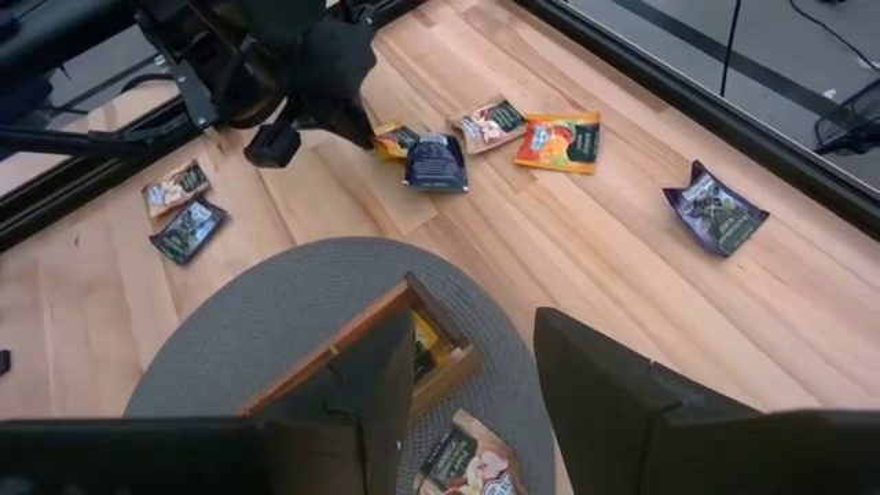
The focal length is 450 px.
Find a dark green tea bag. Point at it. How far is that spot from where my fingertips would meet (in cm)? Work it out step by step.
Where the fingertips would meet: at (479, 326), depth: about 10.9 cm
Dark green tea bag: at (722, 219), depth: about 36.7 cm
Ahead = object depth - fingertip depth = 36.7 - 10.9 = 25.8 cm
Right of the fingertips: about 22.7 cm
Down from the fingertips: about -4.4 cm
Distance = sqrt(ahead^2 + right^2 + down^2) = sqrt(25.8^2 + 22.7^2 + (-4.4)^2) = 34.6 cm
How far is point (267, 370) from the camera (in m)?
0.392
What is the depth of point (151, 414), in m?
0.394
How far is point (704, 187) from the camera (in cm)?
37.1
